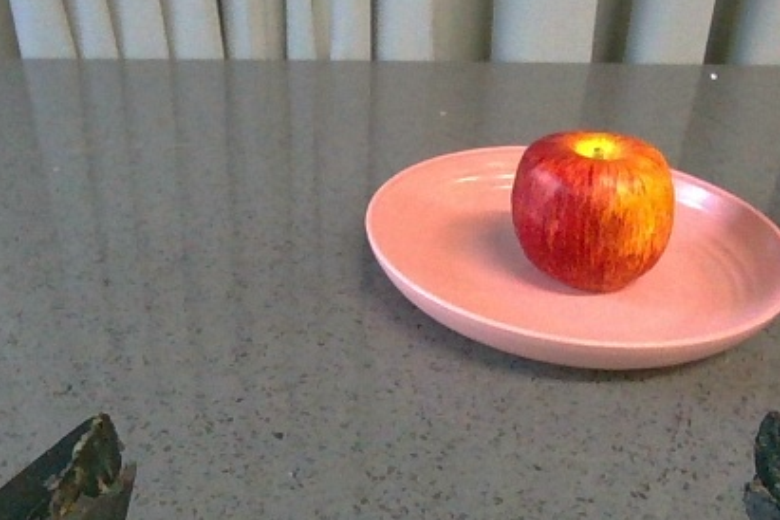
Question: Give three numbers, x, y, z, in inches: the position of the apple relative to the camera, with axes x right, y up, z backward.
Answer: 3.9, 1.0, -12.2

